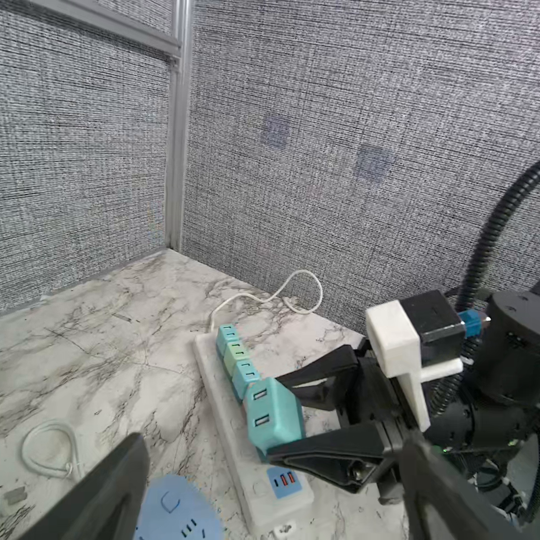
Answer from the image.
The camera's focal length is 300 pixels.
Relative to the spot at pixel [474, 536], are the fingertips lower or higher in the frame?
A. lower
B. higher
B. higher
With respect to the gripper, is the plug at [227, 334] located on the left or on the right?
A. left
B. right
A. left
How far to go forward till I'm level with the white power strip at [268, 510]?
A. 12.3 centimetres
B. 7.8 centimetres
A. 12.3 centimetres
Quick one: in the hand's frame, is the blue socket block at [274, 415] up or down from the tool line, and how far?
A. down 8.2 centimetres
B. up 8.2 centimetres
A. down 8.2 centimetres
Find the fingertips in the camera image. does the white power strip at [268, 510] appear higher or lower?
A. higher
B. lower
B. lower
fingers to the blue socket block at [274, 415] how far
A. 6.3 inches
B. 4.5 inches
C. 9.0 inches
B. 4.5 inches
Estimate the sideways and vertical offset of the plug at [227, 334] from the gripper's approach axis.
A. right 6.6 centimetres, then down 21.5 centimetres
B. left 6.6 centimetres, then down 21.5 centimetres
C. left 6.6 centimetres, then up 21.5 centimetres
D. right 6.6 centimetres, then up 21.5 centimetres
B. left 6.6 centimetres, then down 21.5 centimetres
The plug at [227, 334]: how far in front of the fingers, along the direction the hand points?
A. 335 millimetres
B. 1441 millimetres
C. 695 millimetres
A. 335 millimetres
